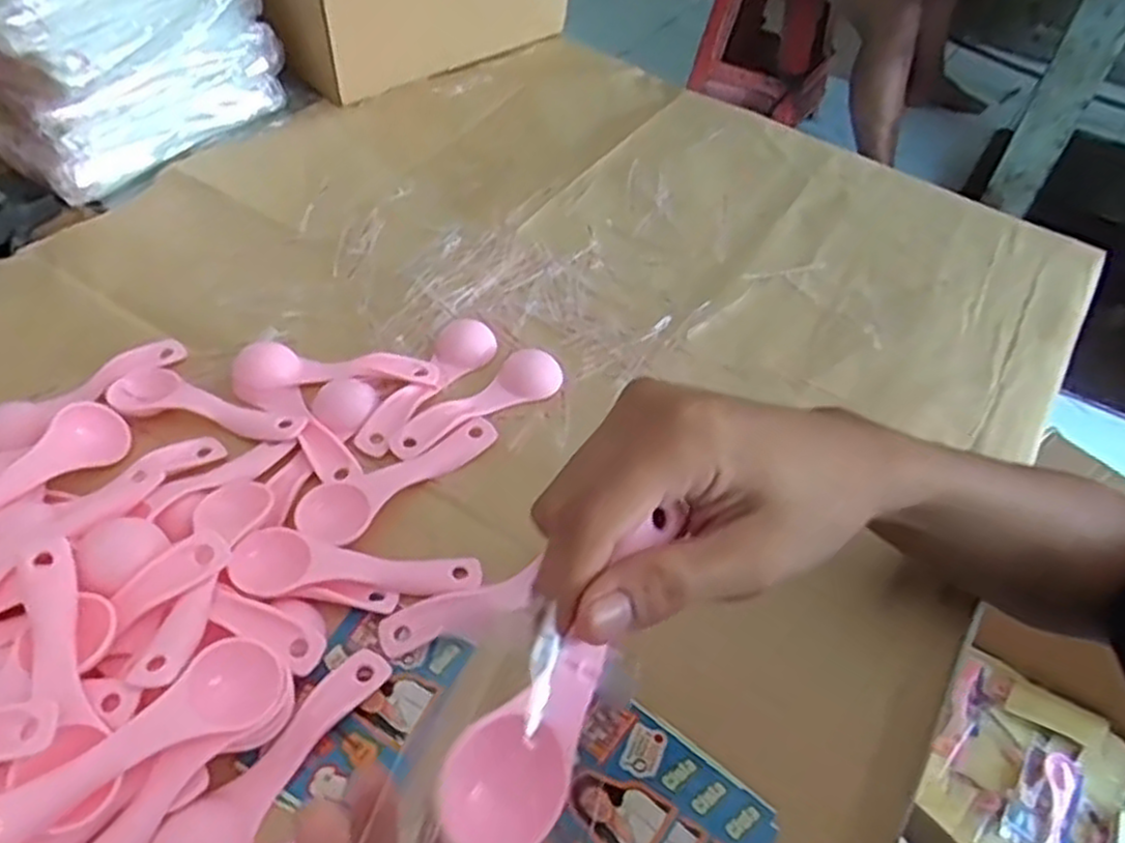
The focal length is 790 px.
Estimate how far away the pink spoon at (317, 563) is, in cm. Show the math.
Opposite edges: (227, 563), (479, 563)
Physical span parallel to the image plane ≈ 11.8 cm
Span in the image = 479 − 227 = 252 px
Distance = focal length × physical span ÷ span in the image = 790 × 11.8 ÷ 252 = 37.0 cm
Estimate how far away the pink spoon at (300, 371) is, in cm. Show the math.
Opposite edges: (231, 367), (437, 368)
Physical span parallel to the image plane ≈ 11.6 cm
Span in the image = √((437 − 231)² + (368 − 367)²) = 206 px
Distance = focal length × physical span ÷ span in the image = 790 × 11.6 ÷ 206 = 44.5 cm
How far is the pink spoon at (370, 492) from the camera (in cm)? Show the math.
Opposite edges: (294, 523), (498, 436)
Physical span parallel to the image plane ≈ 11.4 cm
Span in the image = √((498 − 294)² + (523 − 436)²) = 222 px
Distance = focal length × physical span ÷ span in the image = 790 × 11.4 ÷ 222 = 40.6 cm
